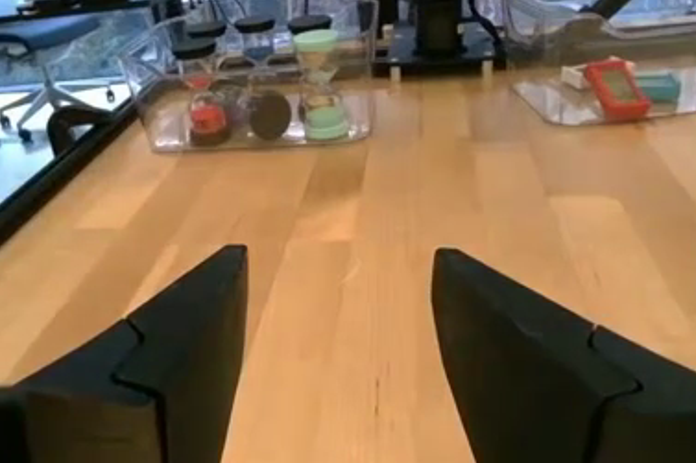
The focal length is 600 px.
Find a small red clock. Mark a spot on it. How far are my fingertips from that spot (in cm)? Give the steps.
Where the fingertips would meet: at (337, 273), depth ~ 11.0 cm
Small red clock: at (623, 98), depth ~ 53.9 cm
Forward = object depth - fingertip depth = 53.9 - 11.0 = 42.9 cm
Right of the fingertips ~ 29.9 cm
Down from the fingertips ~ -8.3 cm
Distance = sqrt(forward**2 + right**2 + down**2) = sqrt(42.9**2 + 29.9**2 + (-8.3)**2) = 52.9 cm
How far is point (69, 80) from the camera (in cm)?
368.0
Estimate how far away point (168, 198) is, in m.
0.531
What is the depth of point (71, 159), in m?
0.605
